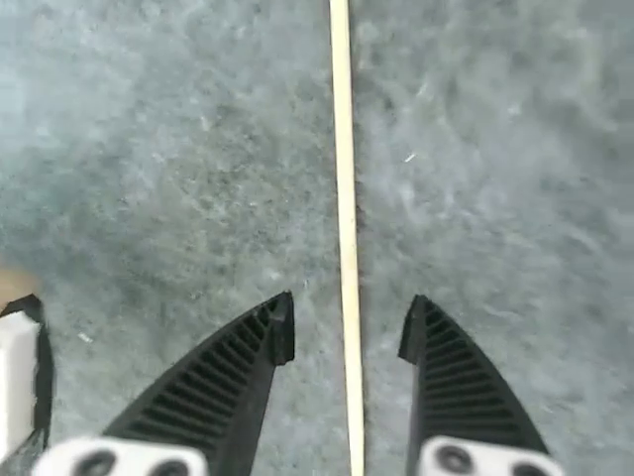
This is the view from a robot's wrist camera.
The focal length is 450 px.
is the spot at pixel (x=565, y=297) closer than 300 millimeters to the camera yes
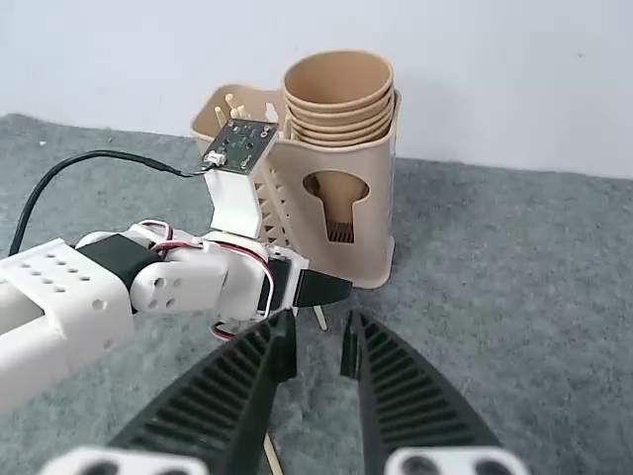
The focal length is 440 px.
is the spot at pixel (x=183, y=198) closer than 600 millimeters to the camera yes
